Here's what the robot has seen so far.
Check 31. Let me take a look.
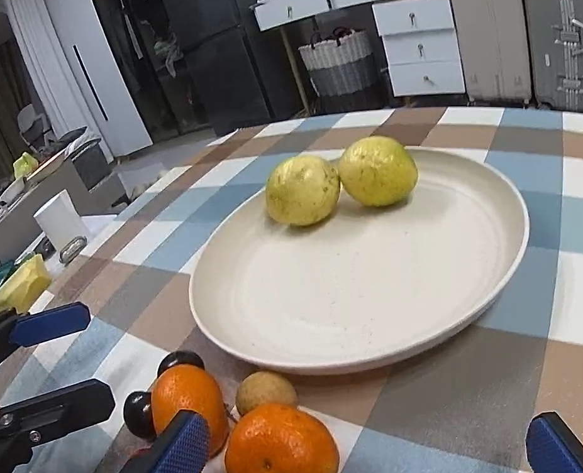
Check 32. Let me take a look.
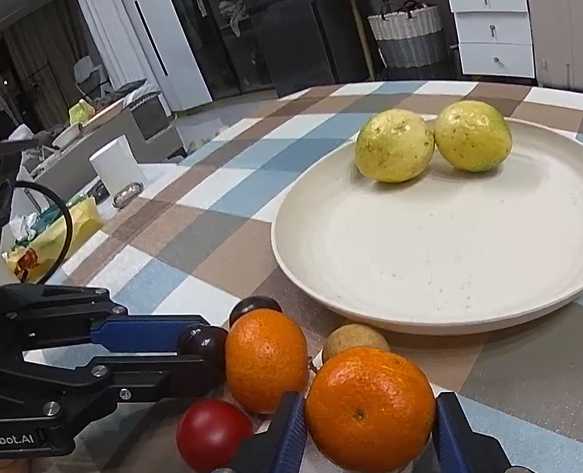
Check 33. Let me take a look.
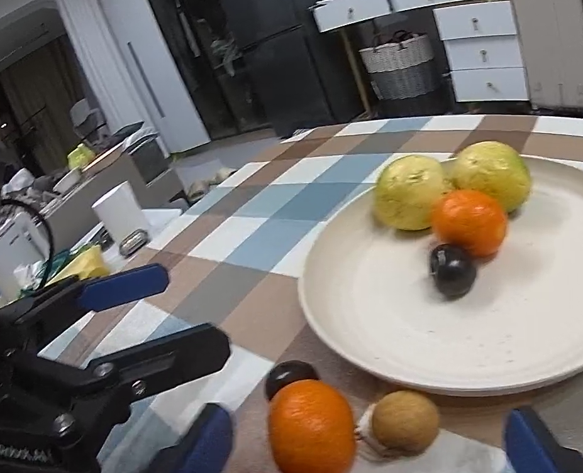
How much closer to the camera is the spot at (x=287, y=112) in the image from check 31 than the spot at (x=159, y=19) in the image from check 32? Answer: 1.7 ft
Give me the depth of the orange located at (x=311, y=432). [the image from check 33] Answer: Approximately 0.4 ft
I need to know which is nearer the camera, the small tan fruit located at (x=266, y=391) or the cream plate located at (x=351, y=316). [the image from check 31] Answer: The small tan fruit
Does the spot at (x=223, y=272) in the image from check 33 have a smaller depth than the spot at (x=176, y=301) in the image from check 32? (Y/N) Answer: N
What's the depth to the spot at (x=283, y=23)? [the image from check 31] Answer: Approximately 5.7 ft
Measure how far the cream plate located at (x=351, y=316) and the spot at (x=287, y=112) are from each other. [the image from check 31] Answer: Approximately 7.1 ft
